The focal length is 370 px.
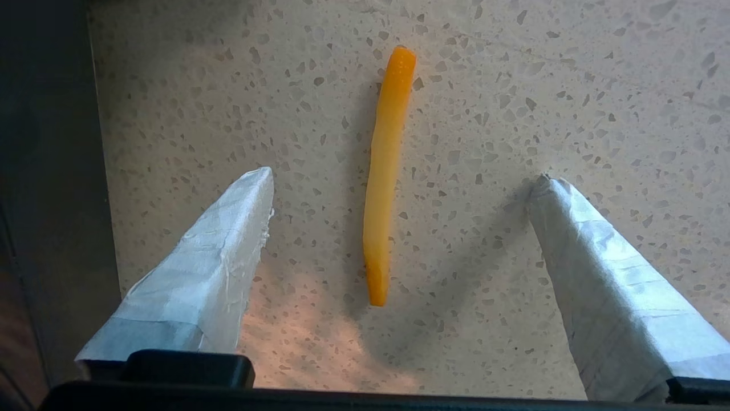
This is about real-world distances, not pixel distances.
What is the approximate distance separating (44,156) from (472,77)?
0.391 feet

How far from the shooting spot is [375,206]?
0.438 feet

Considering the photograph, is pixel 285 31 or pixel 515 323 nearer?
pixel 285 31

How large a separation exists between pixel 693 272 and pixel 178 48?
19.4 cm

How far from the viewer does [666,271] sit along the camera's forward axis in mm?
130

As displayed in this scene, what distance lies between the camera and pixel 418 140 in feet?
0.407

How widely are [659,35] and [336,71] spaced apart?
93mm

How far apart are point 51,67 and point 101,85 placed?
0.049 meters

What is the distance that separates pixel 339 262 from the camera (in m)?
0.151

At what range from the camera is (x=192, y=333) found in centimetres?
6.8

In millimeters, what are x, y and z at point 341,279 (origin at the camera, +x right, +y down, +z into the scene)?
(-10, 31, 154)

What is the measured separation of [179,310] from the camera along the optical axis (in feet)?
0.234

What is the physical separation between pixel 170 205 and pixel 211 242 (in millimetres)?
76

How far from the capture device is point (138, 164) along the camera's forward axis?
0.472 ft

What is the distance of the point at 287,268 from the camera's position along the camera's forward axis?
0.510ft

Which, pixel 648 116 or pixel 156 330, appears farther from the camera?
pixel 648 116

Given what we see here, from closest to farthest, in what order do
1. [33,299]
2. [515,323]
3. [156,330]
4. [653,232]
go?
1. [156,330]
2. [33,299]
3. [653,232]
4. [515,323]

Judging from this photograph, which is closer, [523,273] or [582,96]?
[582,96]

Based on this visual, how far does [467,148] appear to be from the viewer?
0.403 ft

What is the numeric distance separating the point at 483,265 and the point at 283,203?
81 mm

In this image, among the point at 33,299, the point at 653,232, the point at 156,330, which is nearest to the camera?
the point at 156,330

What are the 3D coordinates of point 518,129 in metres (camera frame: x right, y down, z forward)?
(0.049, -0.025, 0.118)

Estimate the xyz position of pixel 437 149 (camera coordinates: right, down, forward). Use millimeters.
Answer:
(24, -19, 124)
